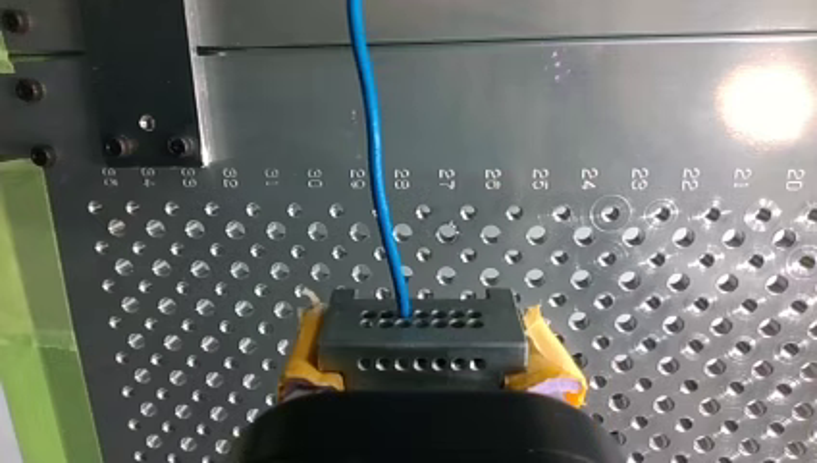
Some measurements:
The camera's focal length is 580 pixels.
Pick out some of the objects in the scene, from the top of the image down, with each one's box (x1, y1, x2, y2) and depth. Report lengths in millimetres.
1. black metal bracket: [81, 0, 202, 168]; 253 mm
2. green tape: [0, 33, 15, 73]; 266 mm
3. green tape: [0, 160, 102, 463]; 316 mm

